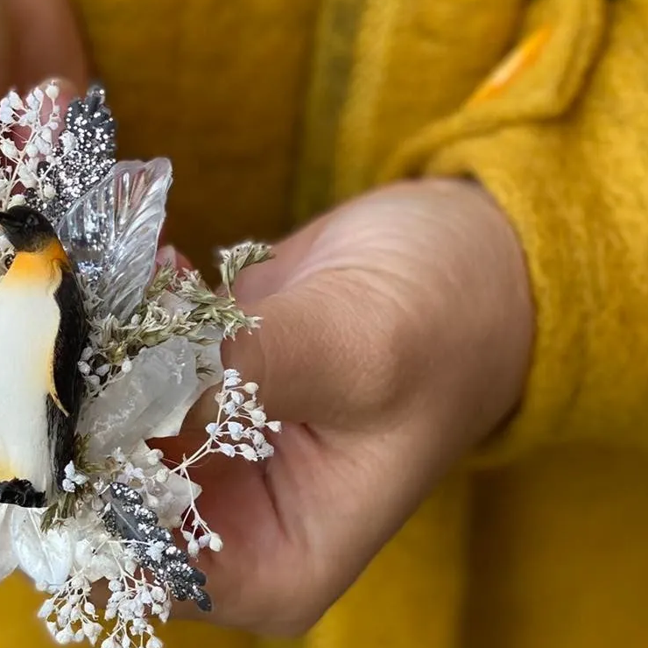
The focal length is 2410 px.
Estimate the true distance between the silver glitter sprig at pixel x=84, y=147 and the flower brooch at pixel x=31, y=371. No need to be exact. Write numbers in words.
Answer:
four centimetres
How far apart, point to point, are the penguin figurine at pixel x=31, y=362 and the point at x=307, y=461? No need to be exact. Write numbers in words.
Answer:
seven centimetres
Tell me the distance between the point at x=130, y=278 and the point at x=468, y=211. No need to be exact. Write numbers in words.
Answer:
eight centimetres
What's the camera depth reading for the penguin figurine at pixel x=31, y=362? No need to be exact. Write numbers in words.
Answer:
thirty-eight centimetres
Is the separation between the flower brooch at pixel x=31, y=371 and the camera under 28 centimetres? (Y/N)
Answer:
N
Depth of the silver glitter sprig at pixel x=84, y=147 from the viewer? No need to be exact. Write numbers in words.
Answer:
thirty-nine centimetres
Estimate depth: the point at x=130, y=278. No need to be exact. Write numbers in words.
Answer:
thirty-nine centimetres
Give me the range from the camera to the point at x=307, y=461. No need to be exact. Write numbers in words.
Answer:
forty-three centimetres
